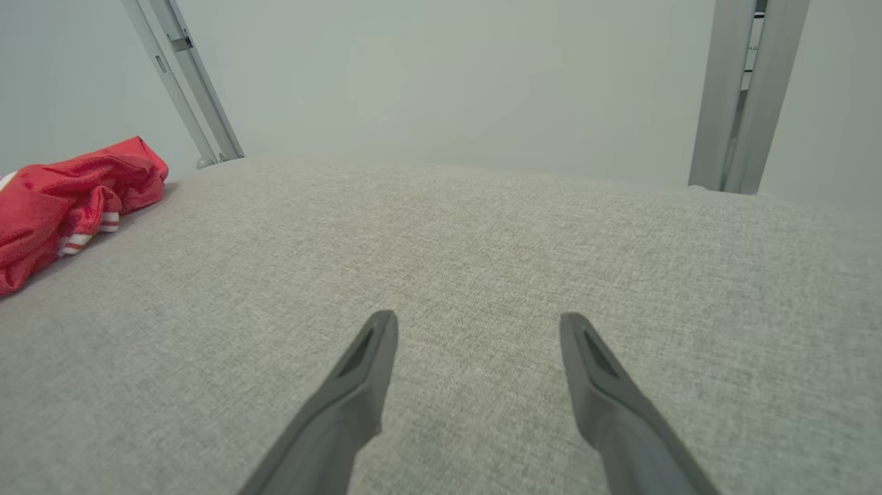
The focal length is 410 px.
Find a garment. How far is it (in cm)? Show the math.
Pixel: (41, 203)
Edge pixels: (27, 166), (57, 259)
Apparent size = sqrt((57 - 27)^2 + (259 - 166)^2) = 98 px
Physical size: about 6.7 cm
Distance from the camera = focal length * physical size / apparent size = 410 * 6.7 / 98 = 28.0 cm
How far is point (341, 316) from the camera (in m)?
0.164
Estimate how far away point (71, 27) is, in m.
0.695
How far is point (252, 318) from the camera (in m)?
0.174
